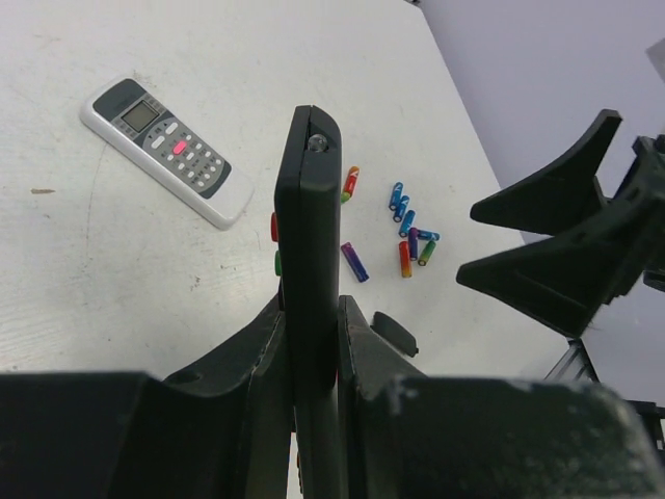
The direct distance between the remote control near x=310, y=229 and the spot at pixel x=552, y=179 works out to 28.3 cm.
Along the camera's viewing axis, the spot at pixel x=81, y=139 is 28.2 cm out.
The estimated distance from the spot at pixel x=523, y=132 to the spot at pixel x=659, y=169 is 58.7 cm.
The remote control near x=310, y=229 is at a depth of 8.6 cm.
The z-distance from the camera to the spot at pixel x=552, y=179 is 30.5 cm.
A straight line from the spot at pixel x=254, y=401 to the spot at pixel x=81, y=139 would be 28.9 cm long.
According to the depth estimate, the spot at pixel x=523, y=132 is 74.1 cm from the camera.
